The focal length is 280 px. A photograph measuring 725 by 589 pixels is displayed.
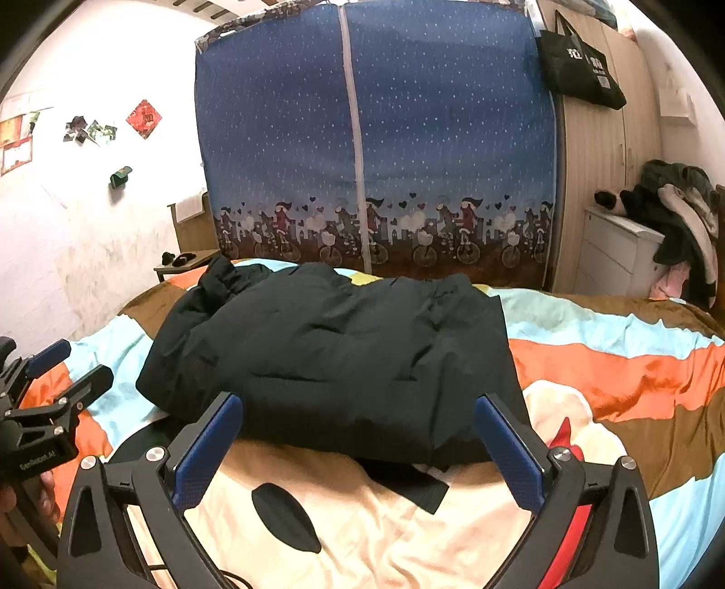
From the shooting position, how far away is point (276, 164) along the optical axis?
0.965 m

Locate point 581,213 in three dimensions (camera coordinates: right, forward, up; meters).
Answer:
(0.954, 0.847, 0.432)

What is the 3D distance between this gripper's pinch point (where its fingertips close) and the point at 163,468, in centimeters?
9.3

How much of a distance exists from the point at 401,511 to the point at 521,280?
1103 millimetres

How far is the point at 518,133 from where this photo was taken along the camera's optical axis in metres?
0.739

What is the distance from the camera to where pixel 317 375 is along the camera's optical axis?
264 millimetres

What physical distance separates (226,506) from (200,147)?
141.8 centimetres

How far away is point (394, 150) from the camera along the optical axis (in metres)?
0.861

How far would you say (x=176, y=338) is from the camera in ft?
1.087

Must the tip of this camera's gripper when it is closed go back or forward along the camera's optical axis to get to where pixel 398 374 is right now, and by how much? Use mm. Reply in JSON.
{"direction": "forward", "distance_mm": 136}

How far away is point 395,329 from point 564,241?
111.6cm

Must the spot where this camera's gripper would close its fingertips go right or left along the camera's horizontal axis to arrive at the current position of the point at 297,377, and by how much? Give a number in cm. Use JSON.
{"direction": "left", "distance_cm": 6.1}

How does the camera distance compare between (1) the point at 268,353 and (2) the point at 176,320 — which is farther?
(2) the point at 176,320

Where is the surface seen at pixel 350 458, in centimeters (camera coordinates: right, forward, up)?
(-1.0, 28.0, -16.0)

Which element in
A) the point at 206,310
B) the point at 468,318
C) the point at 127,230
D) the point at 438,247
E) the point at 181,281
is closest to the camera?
the point at 468,318

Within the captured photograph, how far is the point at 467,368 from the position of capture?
0.895ft

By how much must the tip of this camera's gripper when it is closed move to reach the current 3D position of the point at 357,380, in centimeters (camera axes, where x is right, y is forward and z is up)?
(-0.2, 12.9, -2.6)

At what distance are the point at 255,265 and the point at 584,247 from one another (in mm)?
1242

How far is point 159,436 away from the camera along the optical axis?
297mm

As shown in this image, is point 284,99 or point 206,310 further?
point 284,99

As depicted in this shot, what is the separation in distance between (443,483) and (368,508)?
8.0 cm

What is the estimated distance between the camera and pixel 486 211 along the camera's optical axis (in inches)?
35.70

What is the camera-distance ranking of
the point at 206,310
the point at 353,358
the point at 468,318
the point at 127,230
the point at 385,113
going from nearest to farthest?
1. the point at 353,358
2. the point at 468,318
3. the point at 206,310
4. the point at 385,113
5. the point at 127,230

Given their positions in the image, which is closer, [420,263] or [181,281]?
[181,281]

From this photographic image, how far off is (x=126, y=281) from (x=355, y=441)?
233.3 cm

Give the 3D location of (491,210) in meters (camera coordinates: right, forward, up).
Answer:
(0.494, 0.900, 0.389)

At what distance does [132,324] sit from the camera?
456 mm
